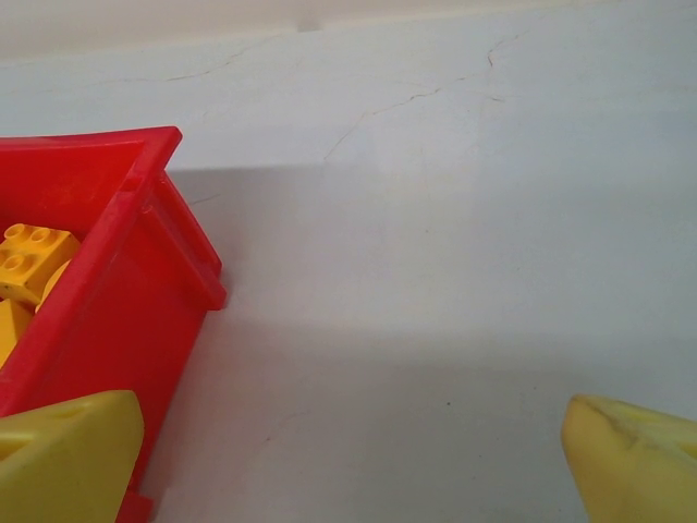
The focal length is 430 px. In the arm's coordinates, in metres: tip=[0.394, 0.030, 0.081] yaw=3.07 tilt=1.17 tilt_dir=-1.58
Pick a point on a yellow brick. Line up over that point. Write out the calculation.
Yellow brick: at (33, 251)
Spot straight below the gripper: (381, 487)
Offset right in the image ≈ -0.150 m
Offset up in the image ≈ 0.092 m
Image right, in the arm's axes = (cos(yaw), sin(yaw)) = (cos(3.07), sin(3.07)) = (-0.997, 0.072)
Image up, in the arm's axes = (-sin(yaw), cos(yaw)) = (-0.072, -0.997)
Move = offset right × image right + offset up × image up = -0.150 × (-0.997, 0.072) + 0.092 × (-0.072, -0.997) = (0.143, -0.103) m
Target = tip + move = (0.394, 0.030) + (0.143, -0.103) = (0.537, -0.073) m
Length of the move = √(0.143² + (-0.103)²) = 0.176 m
Lined up before the move (within 0.02 m)? 0.176 ≥ 0.02, so no
